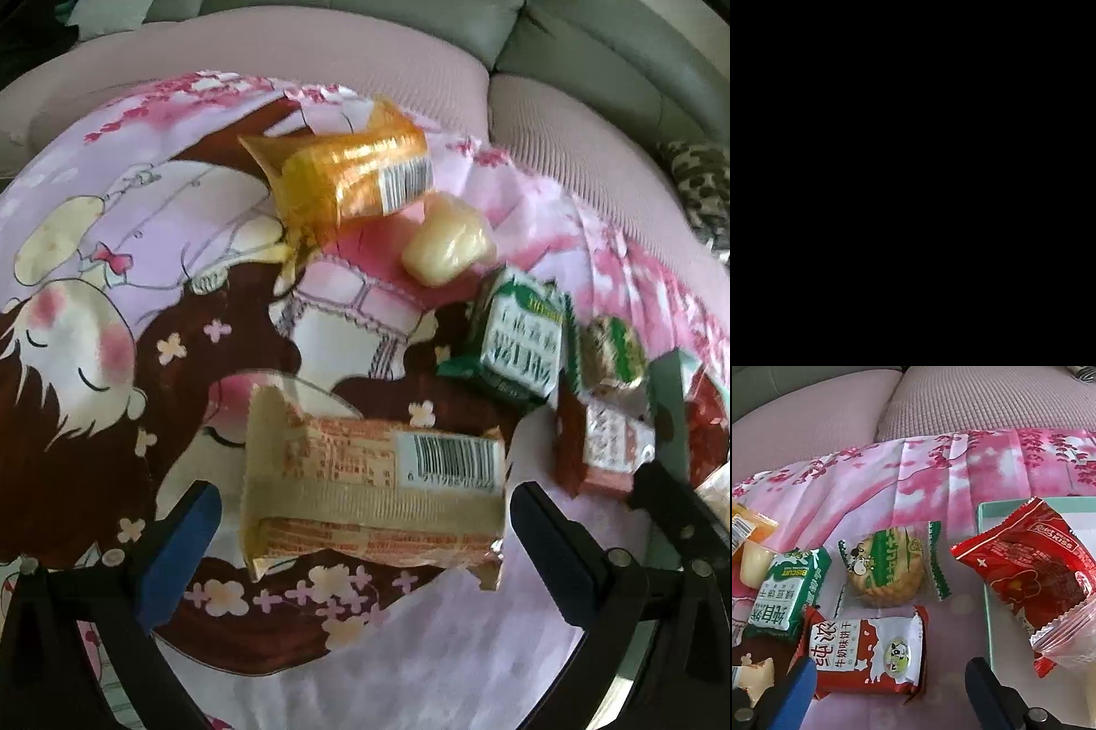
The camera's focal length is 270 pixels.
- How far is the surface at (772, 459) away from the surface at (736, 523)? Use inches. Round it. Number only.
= 10
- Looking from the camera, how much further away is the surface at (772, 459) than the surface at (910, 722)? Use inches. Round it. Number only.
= 11
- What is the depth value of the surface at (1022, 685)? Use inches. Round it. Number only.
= 5
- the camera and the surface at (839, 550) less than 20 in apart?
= yes
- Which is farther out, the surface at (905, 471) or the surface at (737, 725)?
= surface at (905, 471)
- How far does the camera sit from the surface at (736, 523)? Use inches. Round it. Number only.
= 8
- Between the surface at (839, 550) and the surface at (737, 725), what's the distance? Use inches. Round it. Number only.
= 6
